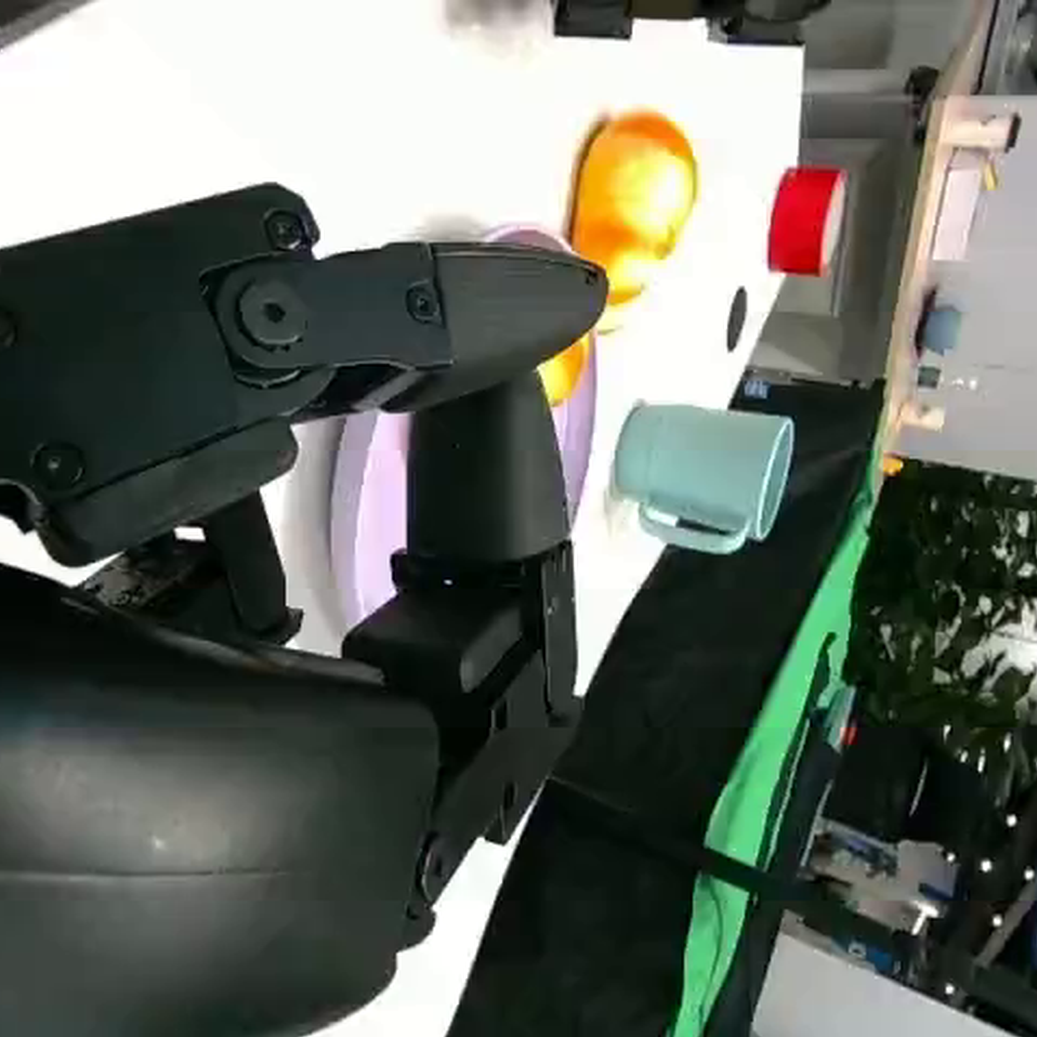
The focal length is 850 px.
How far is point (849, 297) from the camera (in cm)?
200.3
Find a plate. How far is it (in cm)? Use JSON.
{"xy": [369, 466], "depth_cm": 27.3}
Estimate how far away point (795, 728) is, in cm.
106.8
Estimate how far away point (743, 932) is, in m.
1.038
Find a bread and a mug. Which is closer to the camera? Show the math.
Bread: at (633, 198), depth: about 39.5 cm
Mug: at (702, 475), depth: about 51.9 cm
Compare the depths: 39.5 < 51.9
Closer to the camera: bread
